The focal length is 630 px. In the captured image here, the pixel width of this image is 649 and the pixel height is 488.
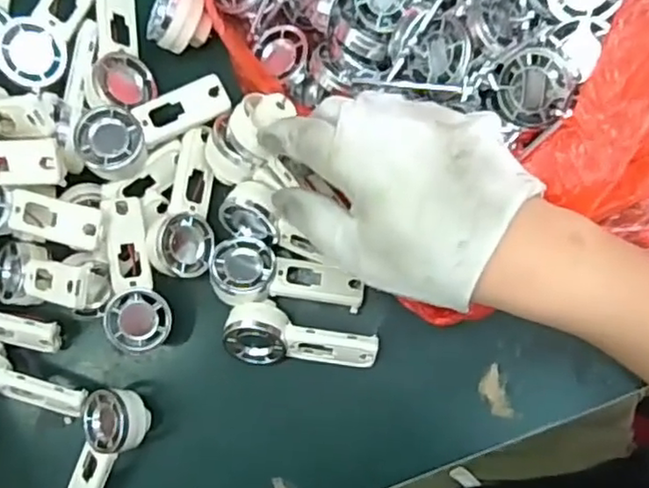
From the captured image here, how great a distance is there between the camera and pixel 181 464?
0.419 metres

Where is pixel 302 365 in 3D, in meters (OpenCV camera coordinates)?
(-0.014, 0.079, 0.401)

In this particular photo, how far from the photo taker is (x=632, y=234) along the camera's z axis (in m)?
0.350

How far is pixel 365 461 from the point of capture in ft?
1.303

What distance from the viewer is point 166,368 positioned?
0.421 metres

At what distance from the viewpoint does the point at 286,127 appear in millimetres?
323

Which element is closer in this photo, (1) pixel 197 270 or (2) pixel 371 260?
(2) pixel 371 260

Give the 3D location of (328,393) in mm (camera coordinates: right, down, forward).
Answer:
(2, 97, 400)

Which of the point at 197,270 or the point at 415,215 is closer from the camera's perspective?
the point at 415,215

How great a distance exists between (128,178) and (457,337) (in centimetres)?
22.6

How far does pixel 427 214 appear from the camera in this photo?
290mm

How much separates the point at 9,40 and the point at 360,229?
261 millimetres

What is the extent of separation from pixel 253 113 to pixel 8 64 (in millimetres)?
160

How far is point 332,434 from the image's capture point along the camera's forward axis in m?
0.399

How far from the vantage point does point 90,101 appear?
1.333 feet

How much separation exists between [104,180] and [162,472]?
0.652ft

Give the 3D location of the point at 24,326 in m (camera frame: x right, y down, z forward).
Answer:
(-0.194, 0.055, 0.405)

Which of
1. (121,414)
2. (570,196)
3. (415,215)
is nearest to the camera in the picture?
(415,215)

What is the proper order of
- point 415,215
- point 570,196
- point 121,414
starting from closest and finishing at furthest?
point 415,215 < point 570,196 < point 121,414

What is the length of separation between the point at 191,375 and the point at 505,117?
0.825 feet

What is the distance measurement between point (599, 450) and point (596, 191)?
30.4cm

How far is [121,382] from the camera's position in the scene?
42.1 cm

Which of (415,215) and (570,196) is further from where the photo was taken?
(570,196)
